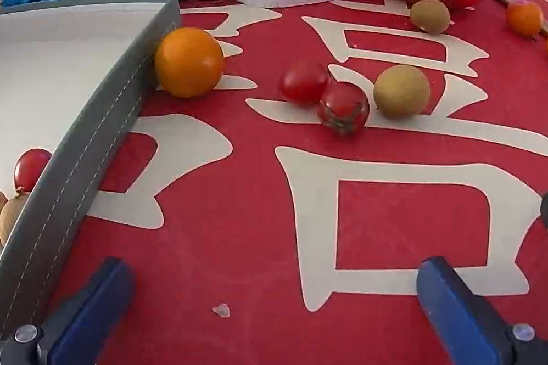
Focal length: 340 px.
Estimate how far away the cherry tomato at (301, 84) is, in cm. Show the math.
True size ≈ 2.2 cm
Edge pixels: (292, 102), (315, 61)
Apparent size = sqrt((315 - 292)^2 + (102 - 61)^2) = 47 px
Depth = focal length * true size / apparent size = 340 * 2.2 / 47 = 15.9 cm
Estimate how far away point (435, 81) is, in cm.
17.4
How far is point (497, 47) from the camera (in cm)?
20.3
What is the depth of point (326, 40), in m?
0.195
